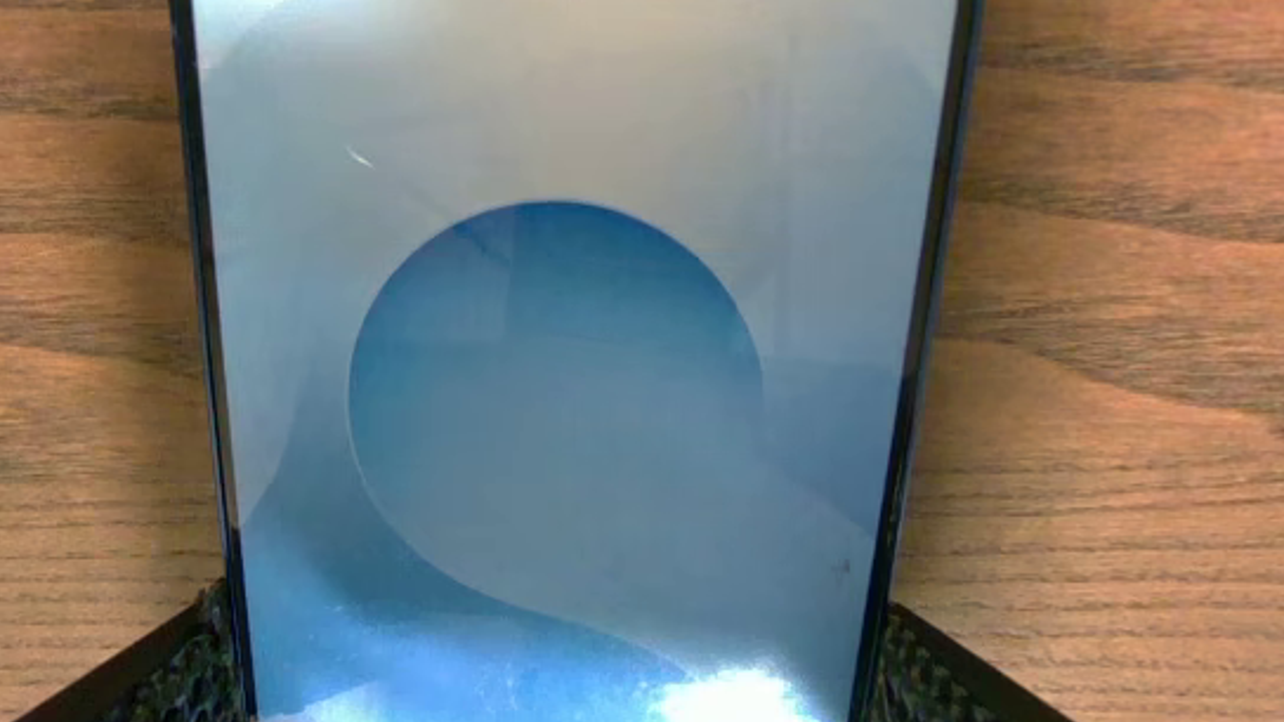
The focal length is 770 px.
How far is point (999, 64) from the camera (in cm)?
7.8
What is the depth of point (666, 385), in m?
0.079
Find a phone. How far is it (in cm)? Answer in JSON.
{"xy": [572, 168], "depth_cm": 7.3}
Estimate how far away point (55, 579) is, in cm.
9.8
